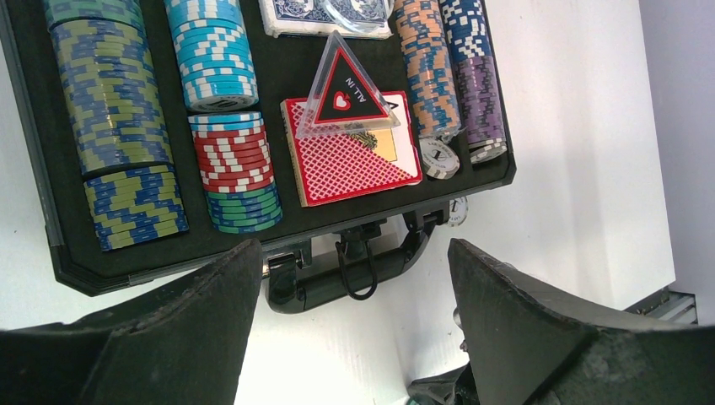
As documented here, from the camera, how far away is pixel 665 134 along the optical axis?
63.5 centimetres

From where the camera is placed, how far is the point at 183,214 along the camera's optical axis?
0.613 feet

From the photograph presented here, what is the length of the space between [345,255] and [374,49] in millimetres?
149

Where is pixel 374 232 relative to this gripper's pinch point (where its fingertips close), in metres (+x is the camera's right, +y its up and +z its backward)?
(0.012, -0.002, -0.106)

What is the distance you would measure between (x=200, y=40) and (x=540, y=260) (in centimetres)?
40.9

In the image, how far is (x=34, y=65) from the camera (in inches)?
6.41

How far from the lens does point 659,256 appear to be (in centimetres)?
58.2

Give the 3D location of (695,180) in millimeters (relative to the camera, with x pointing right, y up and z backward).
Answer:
(572, 40, -611)

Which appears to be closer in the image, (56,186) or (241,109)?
(56,186)

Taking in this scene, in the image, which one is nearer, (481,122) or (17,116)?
(17,116)

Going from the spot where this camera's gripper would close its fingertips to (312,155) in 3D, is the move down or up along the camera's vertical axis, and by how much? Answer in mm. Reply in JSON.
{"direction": "up", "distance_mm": 47}

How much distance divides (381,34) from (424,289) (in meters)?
0.218

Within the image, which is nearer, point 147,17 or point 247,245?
point 247,245

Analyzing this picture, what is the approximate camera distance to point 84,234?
168mm

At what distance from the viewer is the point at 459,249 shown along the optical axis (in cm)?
13.4

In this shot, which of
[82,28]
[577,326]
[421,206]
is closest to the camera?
[577,326]

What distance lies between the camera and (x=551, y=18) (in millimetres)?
468

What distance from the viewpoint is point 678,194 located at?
0.631 meters

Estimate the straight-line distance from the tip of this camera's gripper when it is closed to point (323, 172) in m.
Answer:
0.085

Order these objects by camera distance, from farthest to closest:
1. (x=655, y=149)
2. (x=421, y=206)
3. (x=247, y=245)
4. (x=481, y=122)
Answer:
(x=655, y=149) > (x=481, y=122) > (x=421, y=206) > (x=247, y=245)

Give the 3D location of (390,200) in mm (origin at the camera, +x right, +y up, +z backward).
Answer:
(22, 2, -256)

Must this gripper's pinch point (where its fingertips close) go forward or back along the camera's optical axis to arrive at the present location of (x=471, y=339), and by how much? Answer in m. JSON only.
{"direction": "back", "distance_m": 0.029}

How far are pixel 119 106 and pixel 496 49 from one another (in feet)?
1.249

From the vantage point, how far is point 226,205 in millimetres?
192

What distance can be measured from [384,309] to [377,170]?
13.1 cm

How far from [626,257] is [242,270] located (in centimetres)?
59.4

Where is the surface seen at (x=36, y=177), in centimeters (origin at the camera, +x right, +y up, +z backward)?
(-14.5, 1.2, -16.1)
